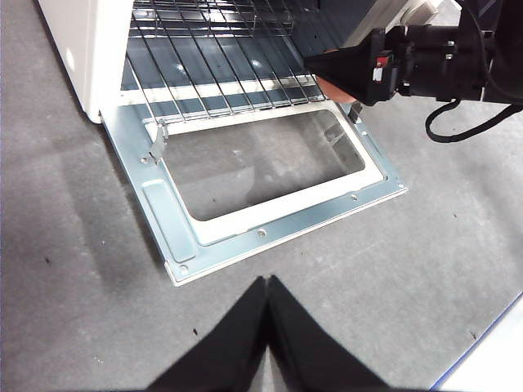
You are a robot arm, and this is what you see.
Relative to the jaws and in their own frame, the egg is 68 mm to the right, 41 mm up and 307 mm forward.
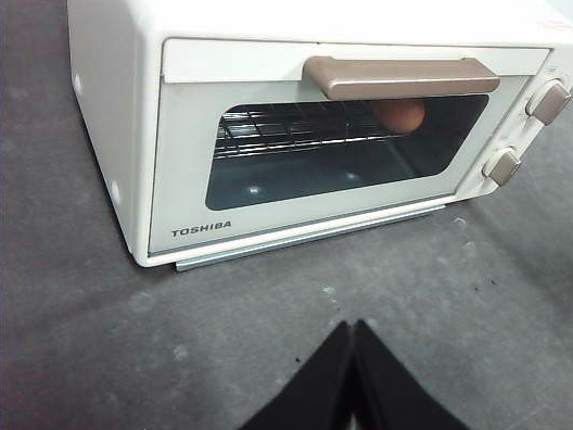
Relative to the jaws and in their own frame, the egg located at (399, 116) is 33 mm to the right, 12 mm up and 262 mm forward.
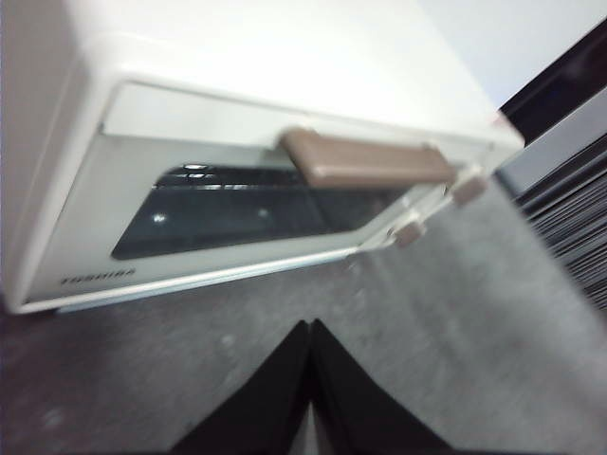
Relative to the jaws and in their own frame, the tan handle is 26 mm to the right, 26 mm up and 103 mm forward.
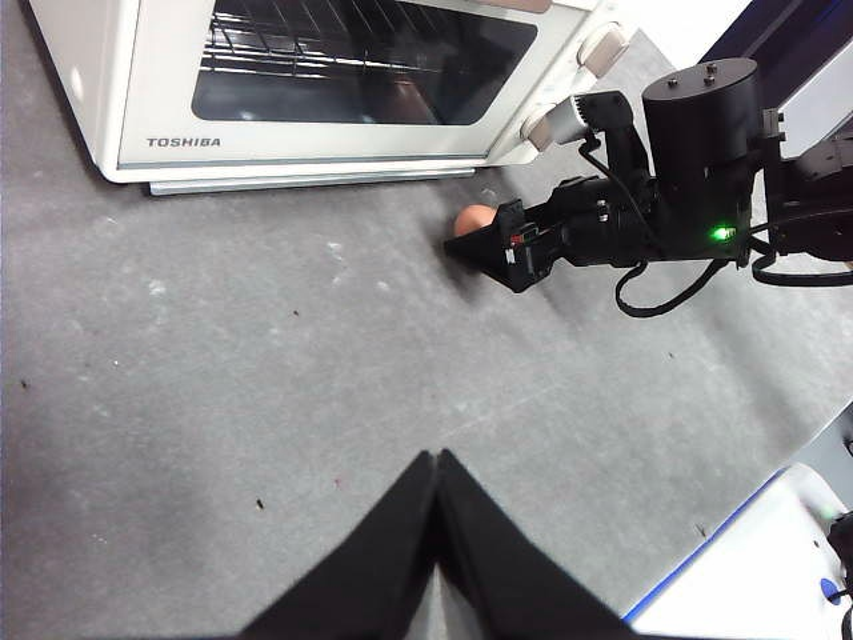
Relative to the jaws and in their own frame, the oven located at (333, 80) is 63 mm to the left, 79 mm up and 288 mm forward.
